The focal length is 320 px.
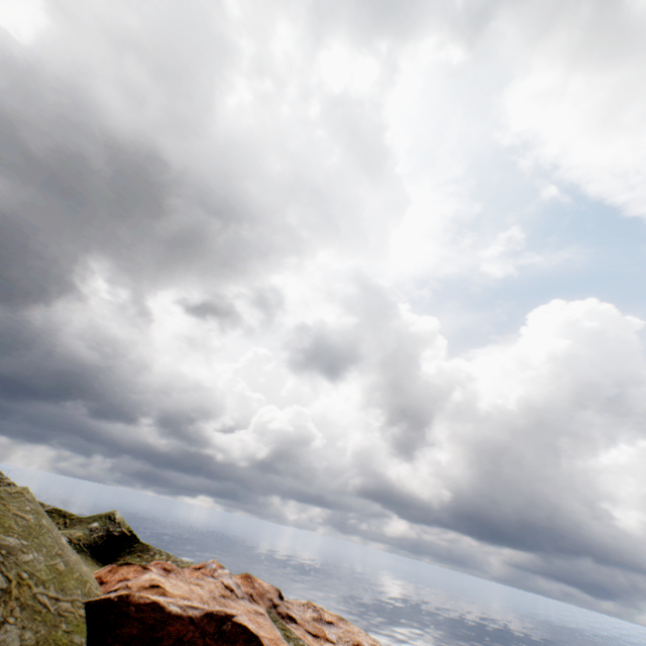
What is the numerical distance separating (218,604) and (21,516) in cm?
1683

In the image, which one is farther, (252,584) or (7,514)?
(252,584)

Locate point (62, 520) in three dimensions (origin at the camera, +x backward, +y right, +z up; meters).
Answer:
(-39.38, -31.81, -24.06)

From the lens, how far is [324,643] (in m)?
35.9

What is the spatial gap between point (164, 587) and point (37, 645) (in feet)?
27.6

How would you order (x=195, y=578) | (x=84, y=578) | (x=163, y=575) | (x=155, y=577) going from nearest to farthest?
(x=84, y=578), (x=155, y=577), (x=163, y=575), (x=195, y=578)

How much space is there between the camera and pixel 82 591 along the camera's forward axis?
2114 centimetres

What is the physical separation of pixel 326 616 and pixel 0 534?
37.9 meters

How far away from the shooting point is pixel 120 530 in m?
38.8

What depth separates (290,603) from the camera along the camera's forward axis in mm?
39031

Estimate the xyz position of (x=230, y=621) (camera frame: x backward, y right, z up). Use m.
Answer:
(-21.66, -6.19, -20.00)

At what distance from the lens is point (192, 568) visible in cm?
3400

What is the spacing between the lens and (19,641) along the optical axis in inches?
627

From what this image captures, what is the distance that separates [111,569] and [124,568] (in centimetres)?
117

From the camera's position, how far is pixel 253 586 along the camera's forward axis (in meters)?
36.2

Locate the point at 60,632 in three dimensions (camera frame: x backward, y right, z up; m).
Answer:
(-17.91, -14.58, -17.15)

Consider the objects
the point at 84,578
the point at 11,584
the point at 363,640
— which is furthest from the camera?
the point at 363,640

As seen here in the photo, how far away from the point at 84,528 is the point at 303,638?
27.3 metres

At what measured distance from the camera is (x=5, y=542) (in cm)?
1909

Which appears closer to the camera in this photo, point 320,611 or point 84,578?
point 84,578

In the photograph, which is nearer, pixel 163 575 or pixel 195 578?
pixel 163 575

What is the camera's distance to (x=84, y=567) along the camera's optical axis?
80.1ft

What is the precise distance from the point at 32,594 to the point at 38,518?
5.90 metres
